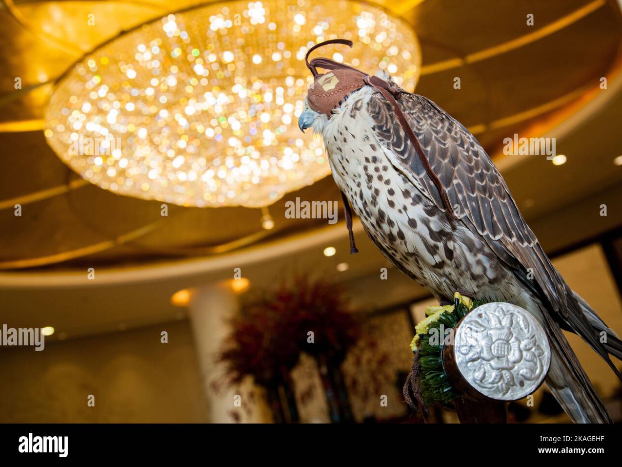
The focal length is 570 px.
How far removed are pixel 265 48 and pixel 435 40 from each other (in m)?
1.63

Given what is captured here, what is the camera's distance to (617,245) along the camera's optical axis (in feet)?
25.7

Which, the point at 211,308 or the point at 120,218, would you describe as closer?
the point at 120,218

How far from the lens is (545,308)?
111cm

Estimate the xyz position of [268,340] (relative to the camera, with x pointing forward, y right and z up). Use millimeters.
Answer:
(4055, -303, -763)

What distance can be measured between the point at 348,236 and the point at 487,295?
7430 mm

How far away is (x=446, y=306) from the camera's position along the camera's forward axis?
1.12 meters

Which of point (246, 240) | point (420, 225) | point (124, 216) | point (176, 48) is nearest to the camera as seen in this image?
point (420, 225)

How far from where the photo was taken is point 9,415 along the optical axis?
35.4 feet

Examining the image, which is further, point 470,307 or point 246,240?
point 246,240

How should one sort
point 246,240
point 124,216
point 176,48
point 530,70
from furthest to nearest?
1. point 246,240
2. point 124,216
3. point 530,70
4. point 176,48

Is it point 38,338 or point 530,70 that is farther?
point 38,338

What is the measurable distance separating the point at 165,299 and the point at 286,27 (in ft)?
24.3

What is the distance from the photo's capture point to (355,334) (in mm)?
3980

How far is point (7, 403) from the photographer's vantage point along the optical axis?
10.9m

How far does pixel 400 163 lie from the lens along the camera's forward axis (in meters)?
1.07

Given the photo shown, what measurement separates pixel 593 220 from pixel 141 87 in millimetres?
8110

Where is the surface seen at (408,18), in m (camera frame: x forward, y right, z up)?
(4.10, 0.70, 1.55)

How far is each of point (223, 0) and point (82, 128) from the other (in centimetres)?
127

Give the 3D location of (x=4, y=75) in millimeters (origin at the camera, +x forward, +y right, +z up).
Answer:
(3891, -2095, 1076)

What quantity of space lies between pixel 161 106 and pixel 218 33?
626 millimetres

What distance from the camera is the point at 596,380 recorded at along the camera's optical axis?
812cm

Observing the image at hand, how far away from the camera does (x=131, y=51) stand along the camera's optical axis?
11.0 ft
